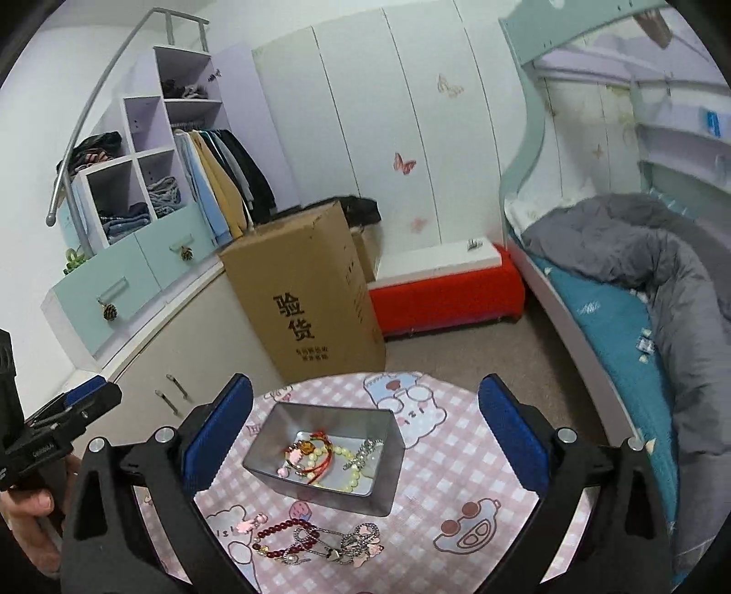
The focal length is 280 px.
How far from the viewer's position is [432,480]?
0.765 feet

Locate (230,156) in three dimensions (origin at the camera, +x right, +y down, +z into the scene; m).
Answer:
(-0.649, -0.689, 1.137)

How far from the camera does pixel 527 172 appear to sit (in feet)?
4.026

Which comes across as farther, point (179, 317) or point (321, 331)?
point (321, 331)

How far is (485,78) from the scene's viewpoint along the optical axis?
3.347 feet

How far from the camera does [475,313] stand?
134.2 cm

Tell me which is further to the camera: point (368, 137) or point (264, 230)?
point (368, 137)

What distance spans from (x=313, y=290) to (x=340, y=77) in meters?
1.125

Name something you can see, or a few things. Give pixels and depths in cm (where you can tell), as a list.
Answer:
- red cord bracelet (315, 452)
- metal tin (339, 491): 18.9 cm
- small pink hair clip (249, 526): 21.9 cm
- pale bead bracelet (341, 466)
- silver chain (331, 551)
- dark red bead bracelet (279, 537)

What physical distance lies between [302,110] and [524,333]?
1.653m

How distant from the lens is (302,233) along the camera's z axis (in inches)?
34.26

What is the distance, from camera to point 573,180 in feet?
3.882

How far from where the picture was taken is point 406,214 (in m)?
1.492

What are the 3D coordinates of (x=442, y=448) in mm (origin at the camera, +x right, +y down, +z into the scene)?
(82, 159, 261)

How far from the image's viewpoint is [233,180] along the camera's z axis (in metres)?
1.141

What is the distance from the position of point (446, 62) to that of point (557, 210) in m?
0.939

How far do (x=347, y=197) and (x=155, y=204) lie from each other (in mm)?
843

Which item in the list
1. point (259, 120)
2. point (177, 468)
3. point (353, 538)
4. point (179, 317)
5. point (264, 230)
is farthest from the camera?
point (259, 120)
